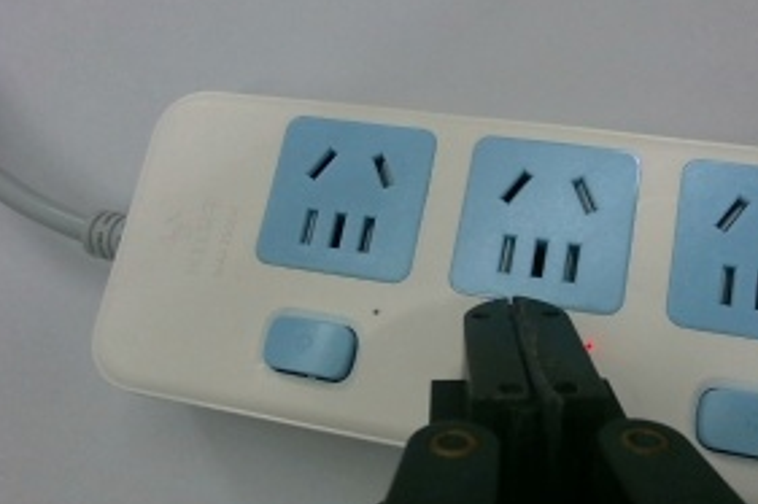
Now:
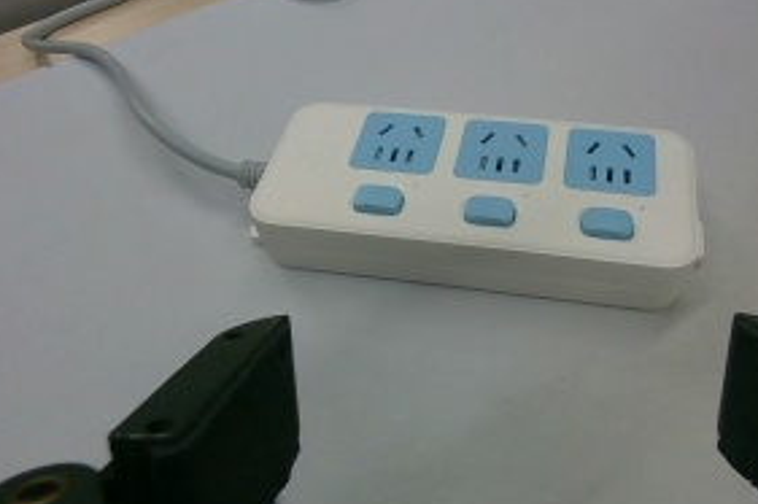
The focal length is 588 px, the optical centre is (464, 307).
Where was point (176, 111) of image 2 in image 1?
[7, 62]
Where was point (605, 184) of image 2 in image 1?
[752, 317]
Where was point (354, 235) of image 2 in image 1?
[273, 423]
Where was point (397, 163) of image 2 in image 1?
[344, 252]
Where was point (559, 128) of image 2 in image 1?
[663, 158]
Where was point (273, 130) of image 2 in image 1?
[160, 102]
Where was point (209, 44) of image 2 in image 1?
out of view
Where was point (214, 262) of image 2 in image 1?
[86, 382]
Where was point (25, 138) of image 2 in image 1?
out of view
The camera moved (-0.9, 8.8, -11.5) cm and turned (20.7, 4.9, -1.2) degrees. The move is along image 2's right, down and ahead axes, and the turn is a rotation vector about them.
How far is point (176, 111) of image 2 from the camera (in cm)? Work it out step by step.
In image 1: (7, 62)
Lens distortion: small
Corrected for the turn = (7, 62) rotated by (-20.7, -4.9, 1.2) degrees = (-33, 269)
Parallax in x = -33 - 176 = -209 px
Pixels from centre = -33 - 464 = -497 px
Depth = (focal length × move right - pixels from centre × move ahead) / parallax = (588 × (-0.9) - (-497) × (-11.5)) / (-209) = (-529.2 - 5715.5) / (-209) = -6244.7 / (-209) = 29.9 cm
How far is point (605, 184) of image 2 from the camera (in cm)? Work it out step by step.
In image 1: (752, 317)
Lens distortion: small
Corrected for the turn = (752, 317) rotated by (-20.7, -4.9, 1.2) degrees = (708, 542)
Parallax in y = 542 - 184 = 358 px
Pixels from centre = 542 - 307 = 235 px
Depth = (focal length × move down - pixels from centre × move ahead) / parallax = (588 × 8.8 - 235 × (-11.5)) / 358 = (5174.4 - (-2702.5)) / 358 = 7876.9 / 358 = 22.0 cm
